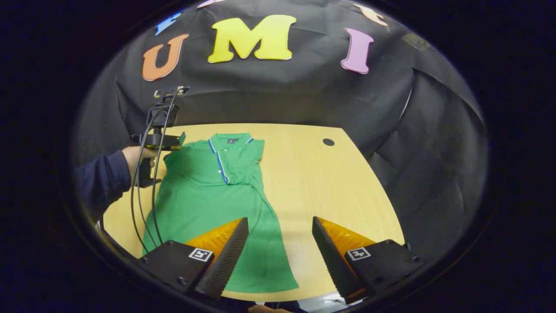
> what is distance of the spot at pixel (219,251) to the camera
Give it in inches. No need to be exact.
Close to 3 inches.
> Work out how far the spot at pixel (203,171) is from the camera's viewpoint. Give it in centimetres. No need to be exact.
It's about 39 centimetres away.
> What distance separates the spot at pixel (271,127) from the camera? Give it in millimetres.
It's roughly 634 millimetres from the lens.
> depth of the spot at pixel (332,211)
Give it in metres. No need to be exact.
Maybe 0.32 metres.
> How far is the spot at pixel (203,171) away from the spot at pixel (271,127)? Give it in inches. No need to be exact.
Somewhere around 15 inches.
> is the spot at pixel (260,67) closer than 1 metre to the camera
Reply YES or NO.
YES
